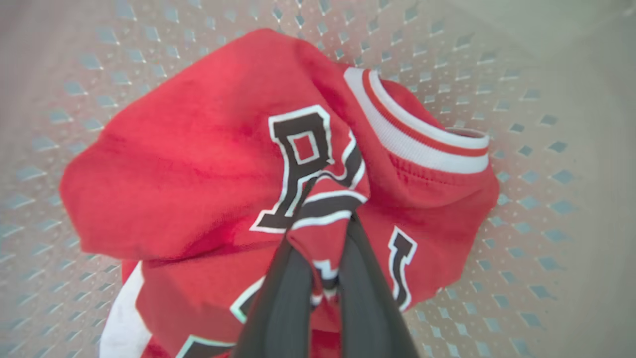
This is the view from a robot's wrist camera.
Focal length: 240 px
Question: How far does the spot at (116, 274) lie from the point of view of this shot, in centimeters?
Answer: 14.6

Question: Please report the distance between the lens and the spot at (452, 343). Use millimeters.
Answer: 140

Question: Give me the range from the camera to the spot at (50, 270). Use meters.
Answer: 0.107

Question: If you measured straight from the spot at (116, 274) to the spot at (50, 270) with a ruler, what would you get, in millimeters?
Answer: 43

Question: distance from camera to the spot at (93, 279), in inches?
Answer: 5.2

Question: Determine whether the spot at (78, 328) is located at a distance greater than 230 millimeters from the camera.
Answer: No

